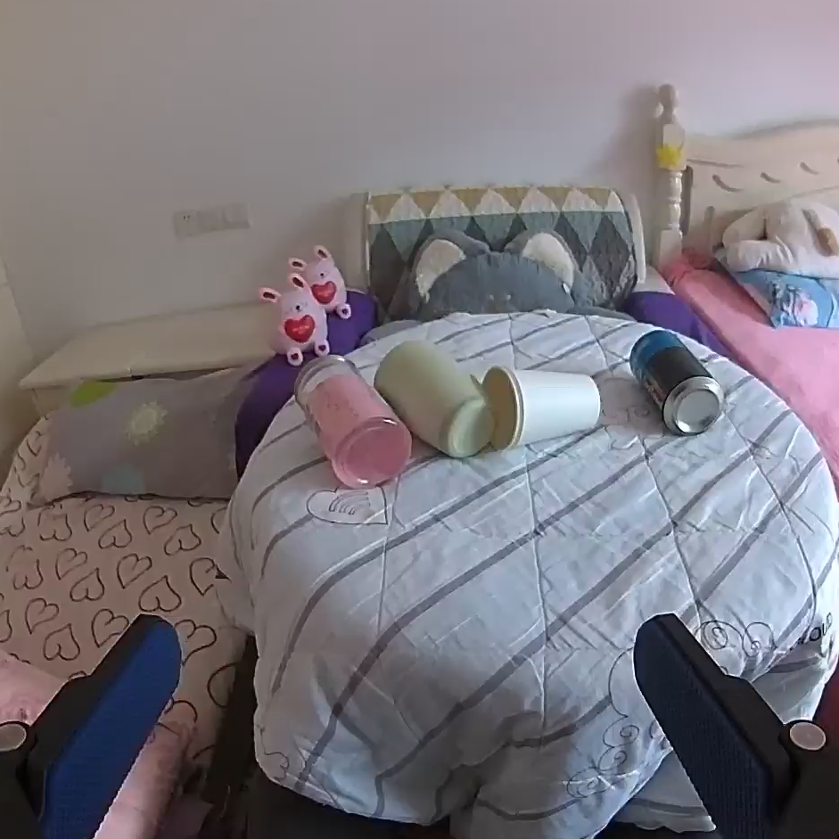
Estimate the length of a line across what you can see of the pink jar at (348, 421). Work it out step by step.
Actual size ≈ 6.3 cm
Opposite edges: (317, 438), (385, 402)
Apparent size = √((385 − 317)² + (438 − 402)²) = 77 px
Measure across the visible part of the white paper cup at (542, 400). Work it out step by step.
Actual size ≈ 5.9 cm
Opposite edges: (539, 371), (547, 439)
Apparent size = √((547 − 539)² + (439 − 371)²) = 68 px
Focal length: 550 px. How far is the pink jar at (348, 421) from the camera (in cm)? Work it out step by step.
Depth = focal length × actual size ÷ apparent size = 550 × 6.3 ÷ 77 = 45.0 cm
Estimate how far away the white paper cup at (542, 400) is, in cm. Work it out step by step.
Depth = focal length × actual size ÷ apparent size = 550 × 5.9 ÷ 68 = 47.7 cm
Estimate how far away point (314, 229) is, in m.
1.48
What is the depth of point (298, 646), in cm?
38.2
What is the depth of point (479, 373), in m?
0.61
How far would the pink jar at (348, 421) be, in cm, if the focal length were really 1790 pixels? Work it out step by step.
Depth = focal length × actual size ÷ apparent size = 1790 × 6.3 ÷ 77 = 146.5 cm
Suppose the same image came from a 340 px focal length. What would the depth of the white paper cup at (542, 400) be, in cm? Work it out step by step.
Depth = focal length × actual size ÷ apparent size = 340 × 5.9 ÷ 68 = 29.5 cm
